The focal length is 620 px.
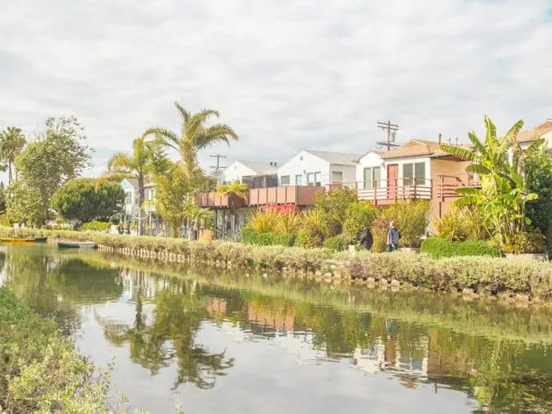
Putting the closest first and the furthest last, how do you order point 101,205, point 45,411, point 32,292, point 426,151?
point 45,411
point 32,292
point 426,151
point 101,205

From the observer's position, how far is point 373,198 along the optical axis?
131 feet

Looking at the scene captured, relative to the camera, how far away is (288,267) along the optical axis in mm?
33313

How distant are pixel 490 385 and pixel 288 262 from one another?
72.7 feet

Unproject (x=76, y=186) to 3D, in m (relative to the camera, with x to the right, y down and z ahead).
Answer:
(-24.41, -2.48, 76.30)

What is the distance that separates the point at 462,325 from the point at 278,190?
106 feet

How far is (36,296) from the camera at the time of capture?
74.8 feet

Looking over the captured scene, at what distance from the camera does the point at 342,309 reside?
2016cm

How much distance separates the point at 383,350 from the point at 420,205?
20.0m

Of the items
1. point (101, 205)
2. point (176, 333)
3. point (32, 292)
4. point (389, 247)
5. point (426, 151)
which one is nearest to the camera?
point (176, 333)

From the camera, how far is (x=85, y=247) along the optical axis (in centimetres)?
5746

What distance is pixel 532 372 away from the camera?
12.2 metres

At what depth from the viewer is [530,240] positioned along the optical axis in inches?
1036

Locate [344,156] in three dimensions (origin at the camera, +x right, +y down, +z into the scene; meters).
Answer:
(6.39, -4.73, 57.97)

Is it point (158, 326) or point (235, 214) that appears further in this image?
point (235, 214)

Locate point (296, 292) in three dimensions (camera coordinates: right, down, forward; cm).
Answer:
(82, 339, 2467)

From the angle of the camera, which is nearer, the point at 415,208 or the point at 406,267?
the point at 406,267

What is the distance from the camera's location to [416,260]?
2588 cm

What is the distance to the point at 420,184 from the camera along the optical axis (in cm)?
4201

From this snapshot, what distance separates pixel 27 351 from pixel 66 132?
74.7 metres

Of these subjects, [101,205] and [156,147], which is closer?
[156,147]

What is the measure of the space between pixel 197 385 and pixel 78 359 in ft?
12.4

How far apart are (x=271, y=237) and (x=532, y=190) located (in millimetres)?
17221
